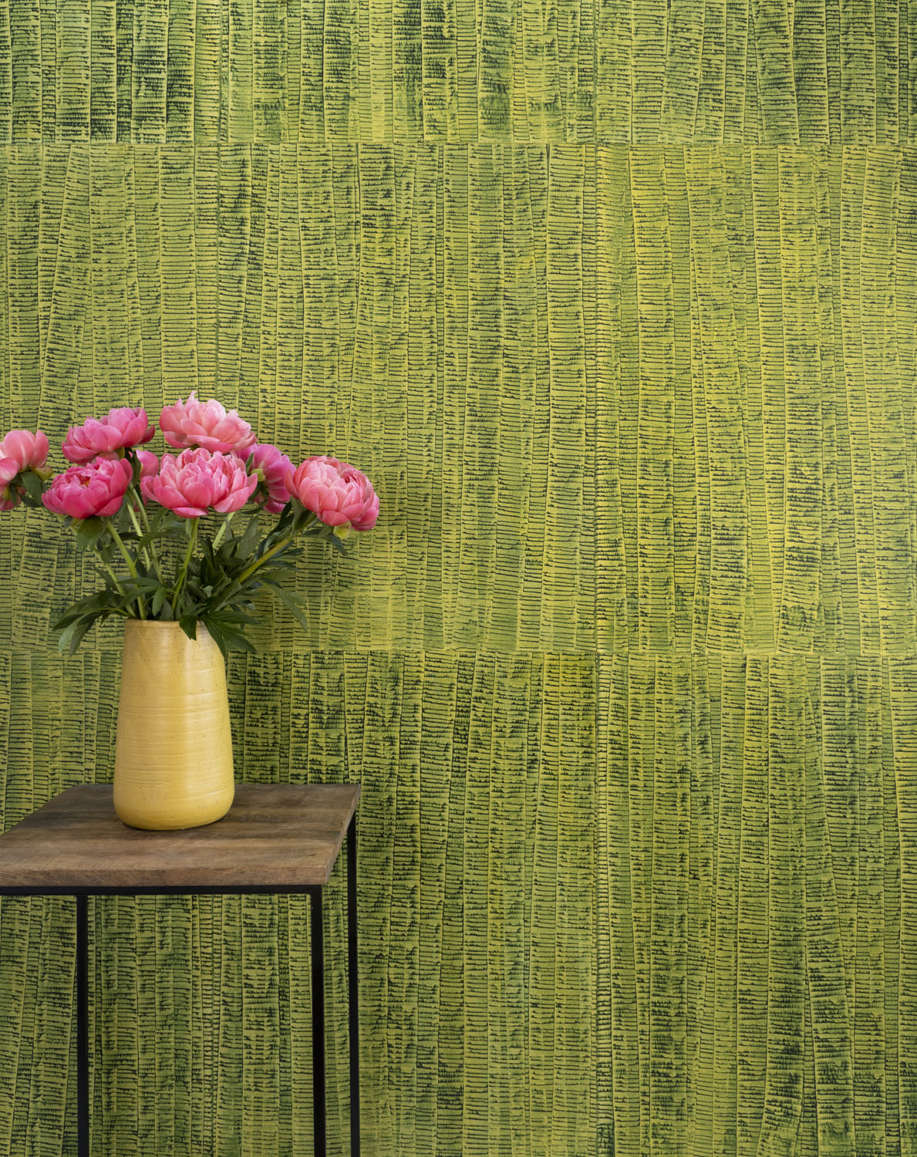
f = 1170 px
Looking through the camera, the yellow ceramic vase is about 1.35 meters away.
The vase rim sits 1.35 meters from the camera.
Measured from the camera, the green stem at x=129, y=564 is 1.37 meters away.
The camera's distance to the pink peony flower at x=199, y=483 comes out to 1.29 meters.
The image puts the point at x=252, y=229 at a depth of 1.62 meters.
